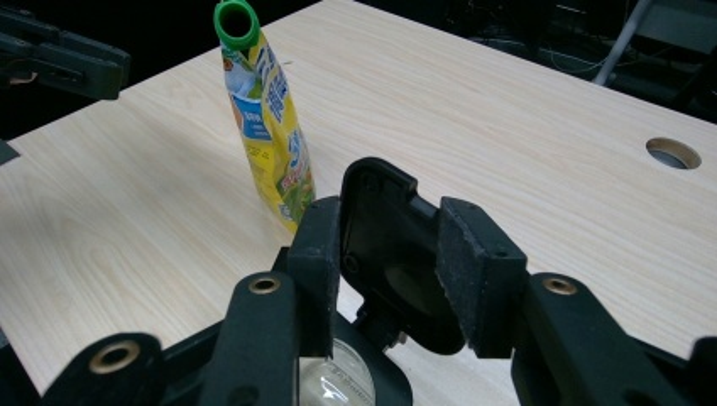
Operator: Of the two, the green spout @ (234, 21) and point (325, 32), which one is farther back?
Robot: point (325, 32)
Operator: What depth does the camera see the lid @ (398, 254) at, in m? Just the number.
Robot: 0.149
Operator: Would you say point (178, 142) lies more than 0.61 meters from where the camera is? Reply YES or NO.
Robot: NO
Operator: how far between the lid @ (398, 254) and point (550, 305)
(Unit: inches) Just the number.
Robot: 3.5
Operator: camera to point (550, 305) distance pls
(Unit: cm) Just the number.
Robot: 6.1
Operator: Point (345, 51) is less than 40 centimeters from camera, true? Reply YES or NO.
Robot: NO
